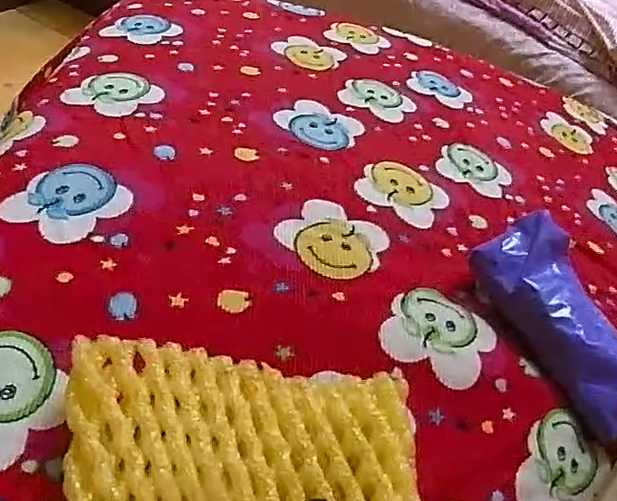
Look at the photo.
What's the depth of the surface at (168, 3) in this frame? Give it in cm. 32.0
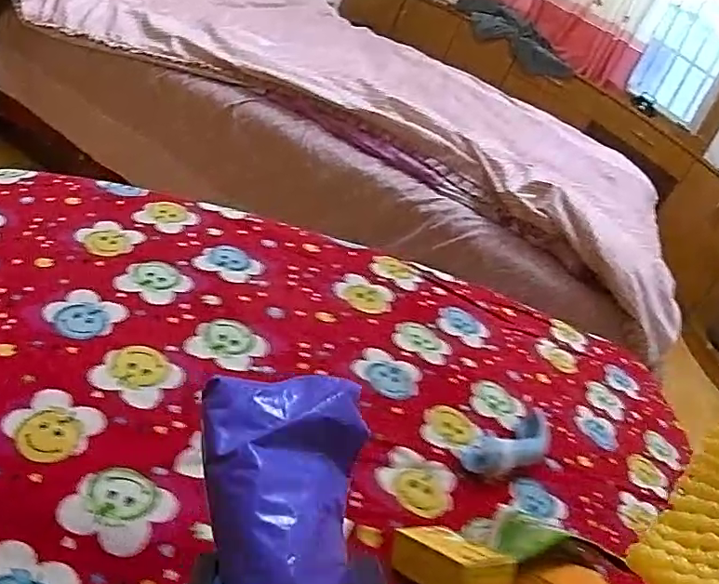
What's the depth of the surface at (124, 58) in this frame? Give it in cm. 117.4
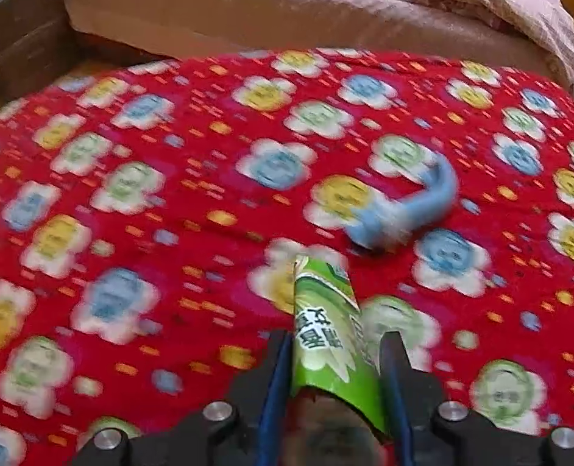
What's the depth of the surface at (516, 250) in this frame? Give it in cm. 16.9
